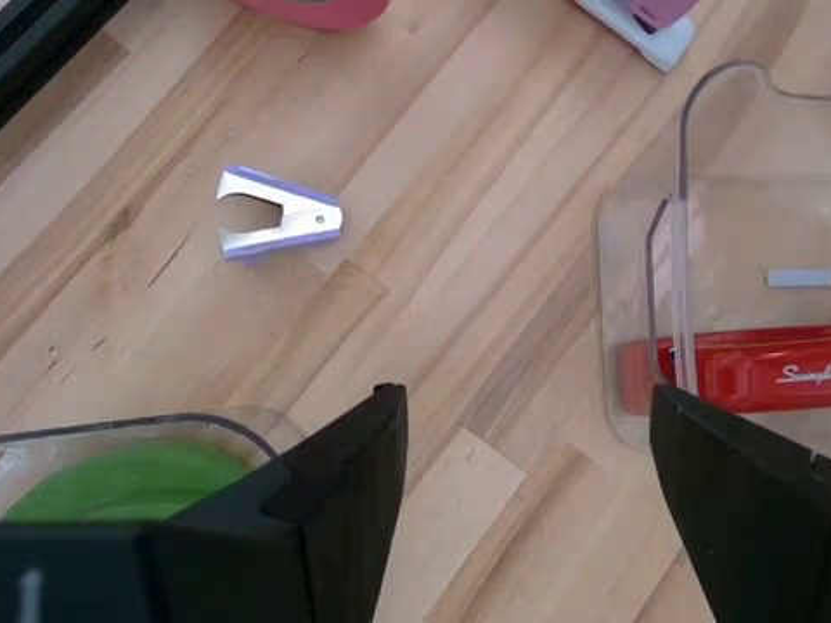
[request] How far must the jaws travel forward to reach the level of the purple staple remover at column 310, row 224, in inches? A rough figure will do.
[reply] 6 in forward.
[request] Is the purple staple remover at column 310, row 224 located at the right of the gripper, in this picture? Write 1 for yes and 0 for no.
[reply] 0
